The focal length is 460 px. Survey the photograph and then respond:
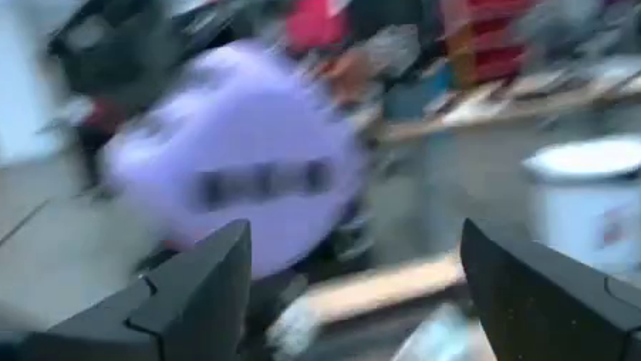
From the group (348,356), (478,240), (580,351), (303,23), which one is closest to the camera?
(580,351)

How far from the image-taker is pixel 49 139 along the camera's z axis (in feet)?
15.81

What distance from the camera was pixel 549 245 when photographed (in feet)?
6.84

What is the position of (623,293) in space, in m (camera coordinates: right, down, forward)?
(0.044, 0.016, 0.068)

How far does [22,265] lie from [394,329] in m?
3.32

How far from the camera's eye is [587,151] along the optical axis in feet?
6.64

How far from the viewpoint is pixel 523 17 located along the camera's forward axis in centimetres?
349.2

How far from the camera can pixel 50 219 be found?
392.5cm

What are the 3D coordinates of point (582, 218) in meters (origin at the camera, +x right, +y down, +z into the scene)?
(1.087, 0.155, 1.936)

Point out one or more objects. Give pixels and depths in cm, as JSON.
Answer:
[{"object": "die", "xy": [233, 162], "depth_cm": 17.8}]

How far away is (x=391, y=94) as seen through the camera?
2227mm

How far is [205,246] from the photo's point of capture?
8.8 cm

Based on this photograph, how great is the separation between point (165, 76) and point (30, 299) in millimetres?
3007

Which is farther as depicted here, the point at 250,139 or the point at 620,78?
the point at 620,78

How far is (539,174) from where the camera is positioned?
1983 mm

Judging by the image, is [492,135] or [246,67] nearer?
[246,67]

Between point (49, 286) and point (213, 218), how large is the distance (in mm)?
3128

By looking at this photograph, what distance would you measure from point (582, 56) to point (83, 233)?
3959 mm
